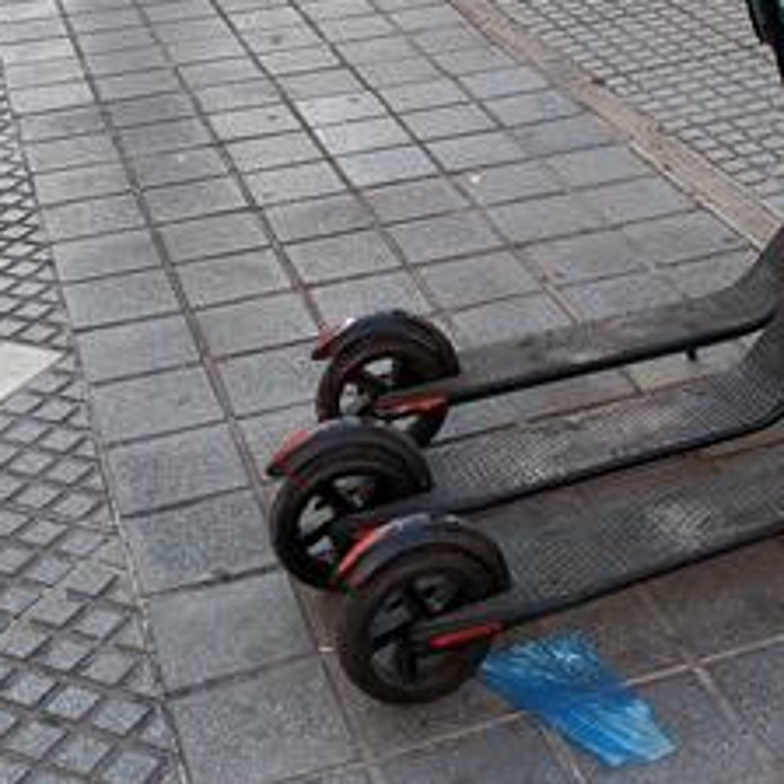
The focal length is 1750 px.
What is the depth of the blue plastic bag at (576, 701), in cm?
280.1
